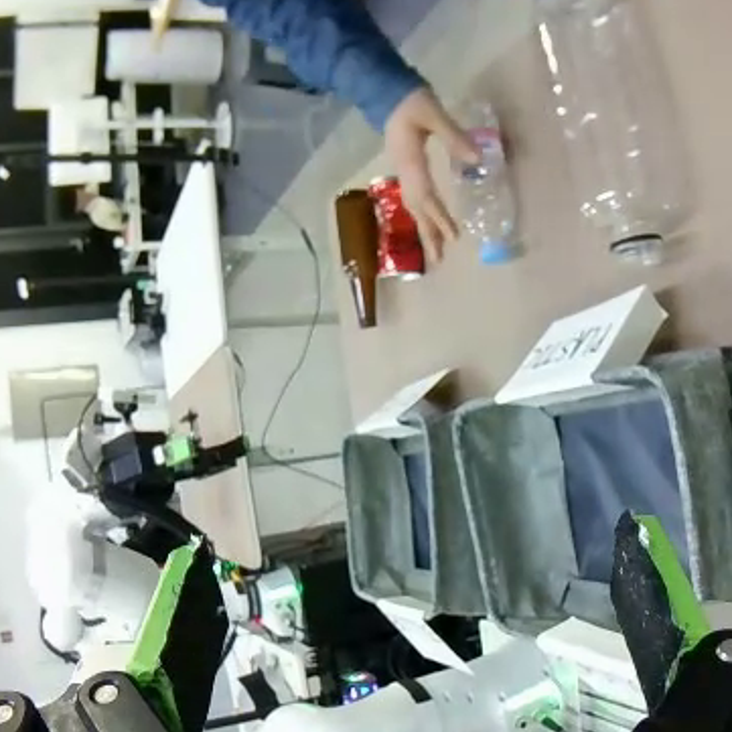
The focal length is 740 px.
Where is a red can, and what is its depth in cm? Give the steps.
Pixel: (400, 260)
Edges: (389, 178), (403, 278)
Apparent size = √((403 − 389)² + (278 − 178)²) = 101 px
Actual size ≈ 13.0 cm
Distance = focal length × actual size ÷ apparent size = 740 × 13.0 ÷ 101 = 95.2 cm
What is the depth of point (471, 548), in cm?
75.0
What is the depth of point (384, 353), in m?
1.047
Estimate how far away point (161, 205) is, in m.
5.167
